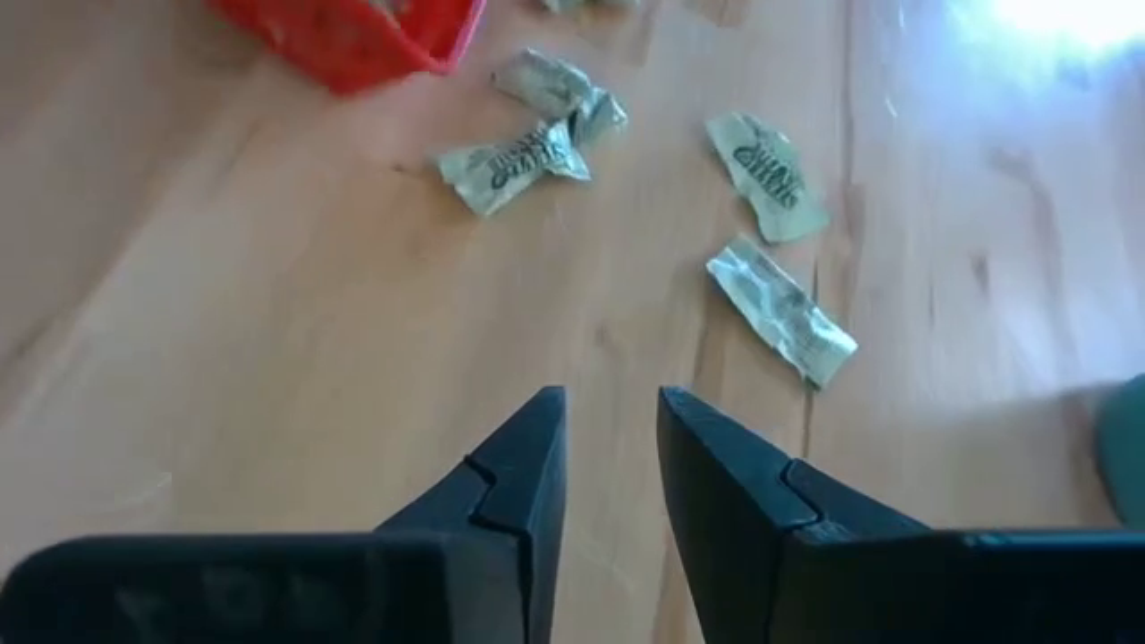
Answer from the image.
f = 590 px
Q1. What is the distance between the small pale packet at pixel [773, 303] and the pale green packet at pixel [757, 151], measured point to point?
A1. approximately 2.8 inches

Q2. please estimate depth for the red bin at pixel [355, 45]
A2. approximately 6.9 inches

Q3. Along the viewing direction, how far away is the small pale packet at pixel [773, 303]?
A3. approximately 8.4 inches

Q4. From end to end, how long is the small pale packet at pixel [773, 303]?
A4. approximately 2.4 inches

